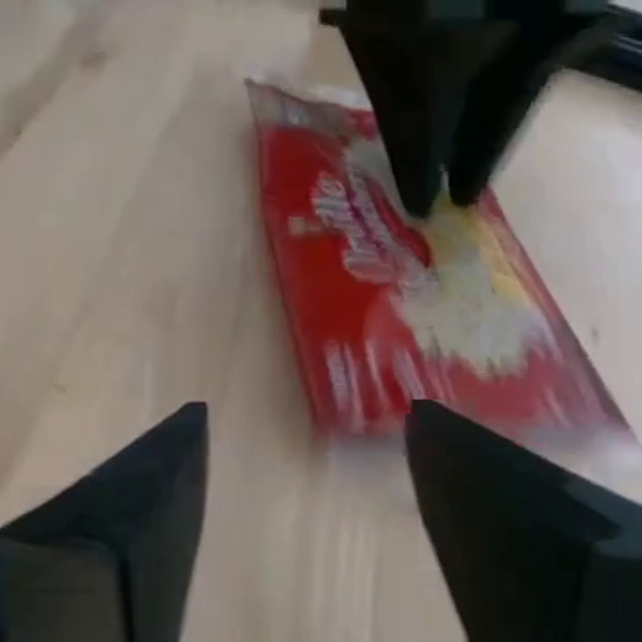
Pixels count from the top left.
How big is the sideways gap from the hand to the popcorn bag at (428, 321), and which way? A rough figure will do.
Close to 45mm right.
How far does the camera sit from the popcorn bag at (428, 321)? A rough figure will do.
Depth: 182mm.
